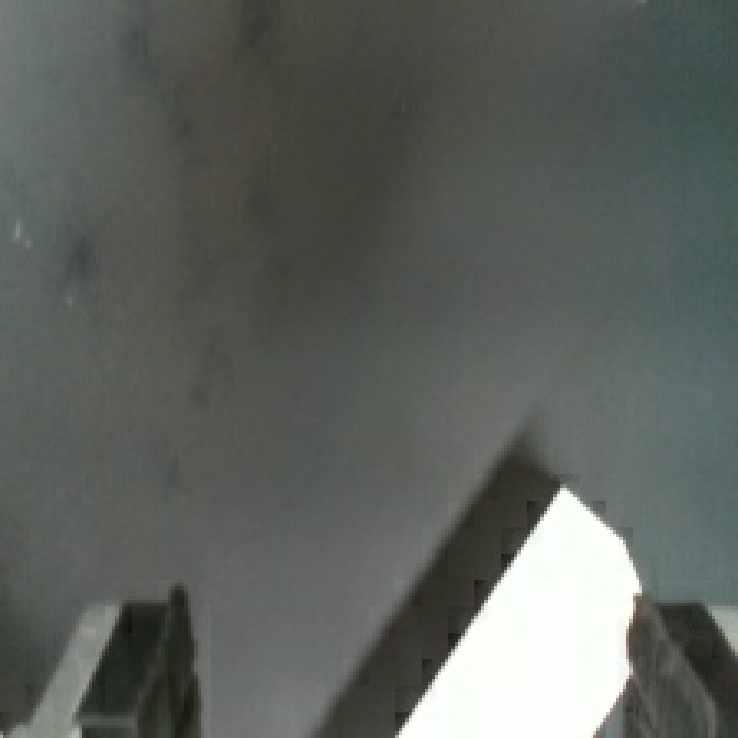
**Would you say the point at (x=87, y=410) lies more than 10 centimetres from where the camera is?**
Yes.

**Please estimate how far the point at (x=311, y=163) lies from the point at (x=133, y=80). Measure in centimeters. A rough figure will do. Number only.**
5

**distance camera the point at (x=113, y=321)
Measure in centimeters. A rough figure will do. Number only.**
14

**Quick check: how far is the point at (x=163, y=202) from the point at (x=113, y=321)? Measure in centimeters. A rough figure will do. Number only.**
2

